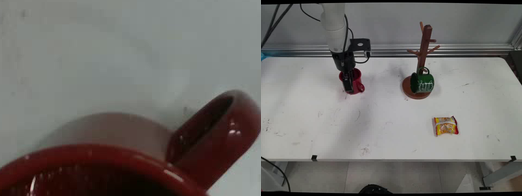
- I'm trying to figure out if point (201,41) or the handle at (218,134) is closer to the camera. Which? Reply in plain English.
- For point (201,41) versus the handle at (218,134), closer to the camera is the handle at (218,134).
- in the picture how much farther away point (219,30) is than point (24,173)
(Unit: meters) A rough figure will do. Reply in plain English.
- Seen from the camera, point (219,30) lies further off than point (24,173) by about 0.07 m.
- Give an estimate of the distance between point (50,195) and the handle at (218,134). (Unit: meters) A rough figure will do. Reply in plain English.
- The straight-line distance between point (50,195) and the handle at (218,134) is 0.11 m.
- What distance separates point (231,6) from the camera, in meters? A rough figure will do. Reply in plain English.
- In this image, the depth of point (231,6) is roughly 0.25 m.
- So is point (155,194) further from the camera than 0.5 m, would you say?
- no
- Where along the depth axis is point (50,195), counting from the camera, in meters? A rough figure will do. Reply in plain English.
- Point (50,195) lies at roughly 0.27 m from the camera.
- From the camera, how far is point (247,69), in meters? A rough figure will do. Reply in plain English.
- The estimated depth of point (247,69) from the camera is 0.25 m.
